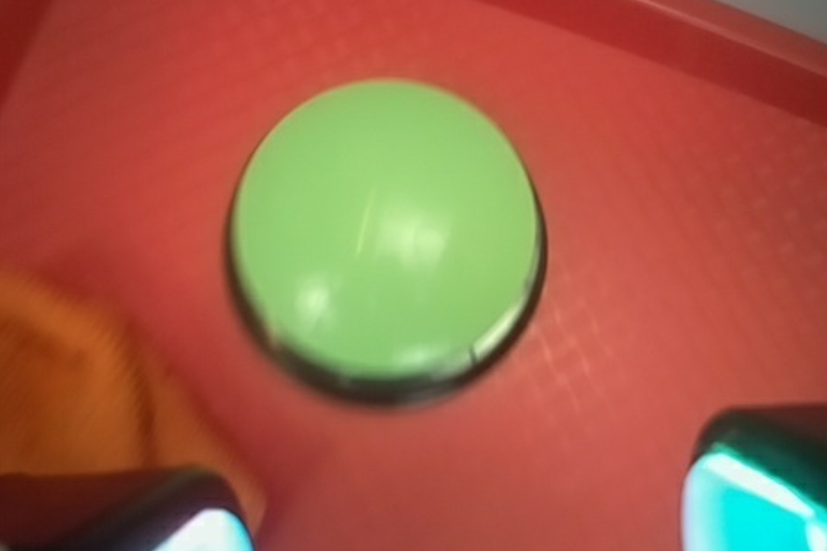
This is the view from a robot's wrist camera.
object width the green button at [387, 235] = 7.4 centimeters
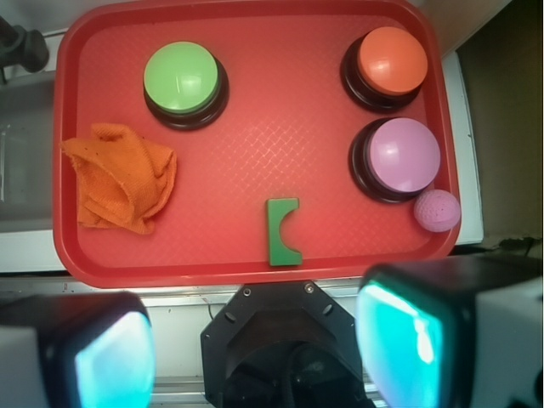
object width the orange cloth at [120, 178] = 8.6 centimeters
